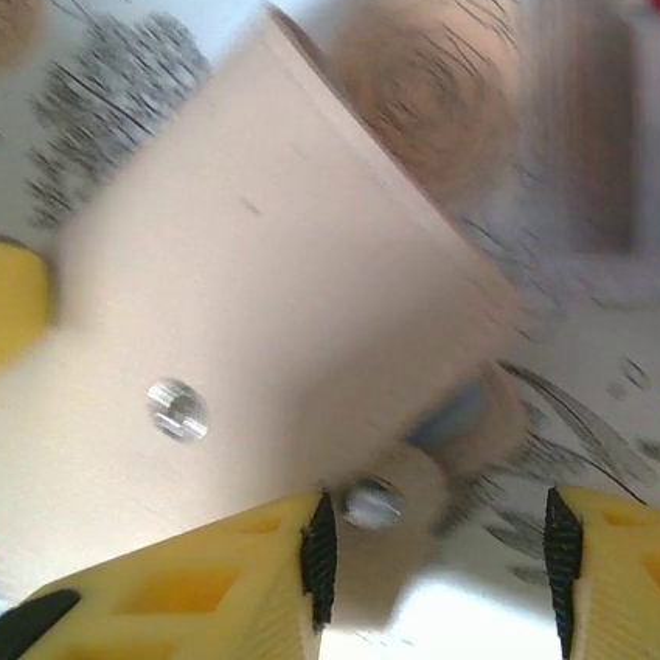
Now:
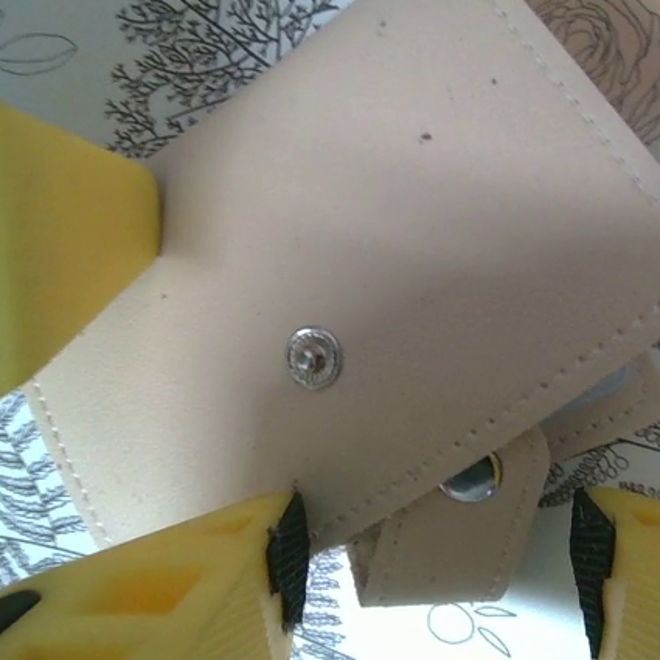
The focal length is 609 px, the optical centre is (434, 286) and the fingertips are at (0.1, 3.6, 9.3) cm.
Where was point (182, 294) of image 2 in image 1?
[71, 363]
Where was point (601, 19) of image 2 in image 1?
[442, 70]
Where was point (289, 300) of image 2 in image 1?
[157, 362]
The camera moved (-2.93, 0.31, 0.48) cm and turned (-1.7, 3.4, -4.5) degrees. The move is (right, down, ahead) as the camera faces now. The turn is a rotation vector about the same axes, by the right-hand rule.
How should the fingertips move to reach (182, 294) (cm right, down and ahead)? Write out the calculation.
In image 1: (71, 363)
Lens distortion: small
Without the rotation = (71, 363) rotated by (1.7, -3.4, 4.5) degrees = (17, 316)
Parallax in x = 17 - 182 = -165 px
Pixels from centre = 17 - 434 = -417 px
Depth = (focal length * move right - pixels from centre * move ahead) / parallax = (609 * (-2.93) - (-417) * 0.48) / (-165) = (-1784.37 - (-200.16)) / (-165) = -1584.21 / (-165) = 9.6 cm
Right of the camera = (x - centre x) * depth / focal length = (182 - 434) * 9.6 / 609 = -4.0 cm
Down from the camera = (y - centre y) * depth / focal length = (294 - 286) * 9.6 / 609 = 0.1 cm
Offset = (right, down, depth) - fingertips = (-4.0, 0.1, 9.6) - (0.1, 3.6, 9.3) = (-4.1, -3.5, 0.3) cm
Between the fingers? no
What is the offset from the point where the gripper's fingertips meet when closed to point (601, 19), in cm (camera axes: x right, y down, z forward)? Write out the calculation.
In image 1: (442, 70)
Lens distortion: small
Without the rotation = (442, 70) rotated by (1.7, -3.4, 4.5) degrees = (424, 49)
Parallax in x = 424 - 601 = -177 px
Pixels from centre = 424 - 434 = -10 px
Depth = (focal length * move right - pixels from centre * move ahead) / parallax = (609 * (-2.93) - (-10) * 0.48) / (-177) = (-1784.37 - (-4.8)) / (-177) = -1779.57 / (-177) = 10.1 cm
Right of the camera = (x - centre x) * depth / focal length = (601 - 434) * 10.1 / 609 = 2.8 cm
Down from the camera = (y - centre y) * depth / focal length = (19 - 286) * 10.1 / 609 = -4.4 cm
Offset = (right, down, depth) - fingertips = (2.8, -4.4, 10.1) - (0.1, 3.6, 9.3) = (2.7, -8.0, 0.8) cm
Between the fingers? no
